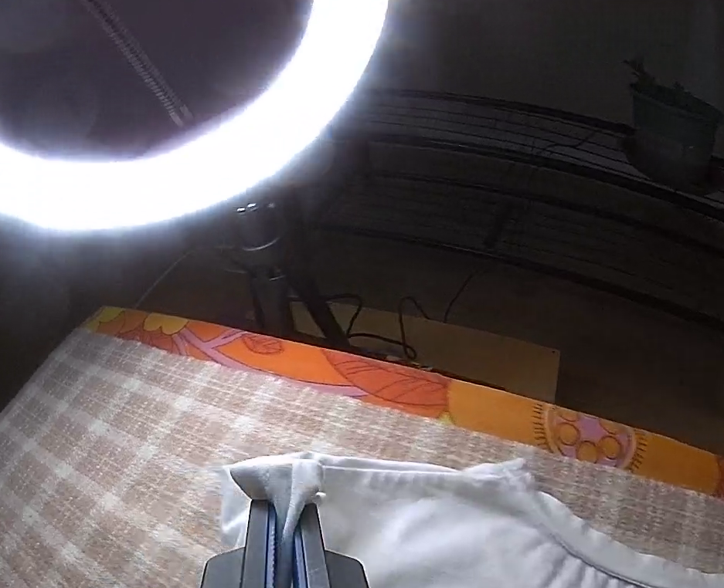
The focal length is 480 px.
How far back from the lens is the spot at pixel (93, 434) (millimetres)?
243
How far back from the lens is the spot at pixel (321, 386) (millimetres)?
268
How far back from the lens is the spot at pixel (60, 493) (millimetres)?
211
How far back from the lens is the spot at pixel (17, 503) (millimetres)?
206
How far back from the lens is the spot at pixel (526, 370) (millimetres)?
530
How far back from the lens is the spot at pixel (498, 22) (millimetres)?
934
